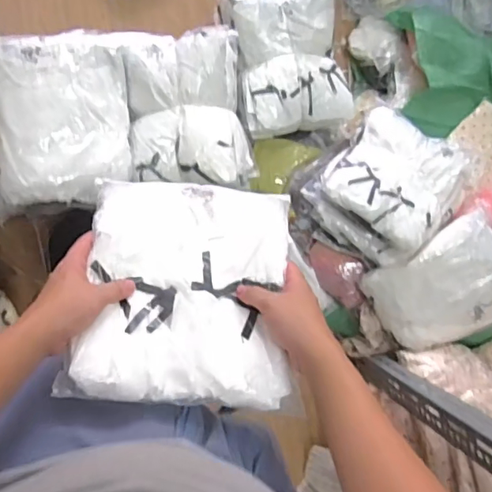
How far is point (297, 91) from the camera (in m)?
1.181
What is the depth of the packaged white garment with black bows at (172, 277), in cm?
57.0
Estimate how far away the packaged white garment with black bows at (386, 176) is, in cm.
117.6
